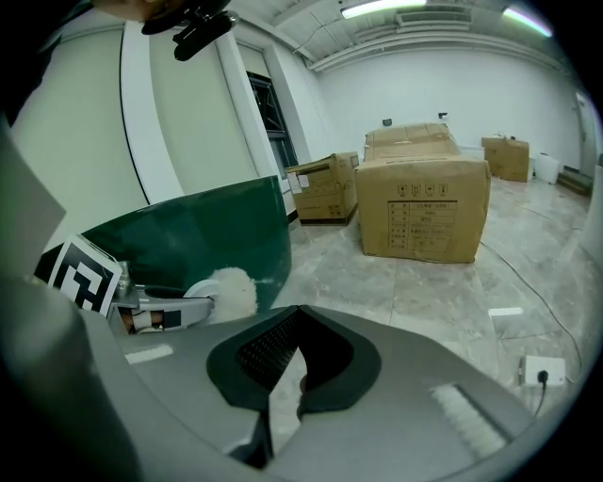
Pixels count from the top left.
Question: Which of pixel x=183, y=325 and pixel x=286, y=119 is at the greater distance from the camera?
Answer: Pixel x=286, y=119.

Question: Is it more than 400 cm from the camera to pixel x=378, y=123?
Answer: No.

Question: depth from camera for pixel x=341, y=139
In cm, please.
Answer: 248.6 cm.

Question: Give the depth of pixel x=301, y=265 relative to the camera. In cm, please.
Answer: 82.9 cm.

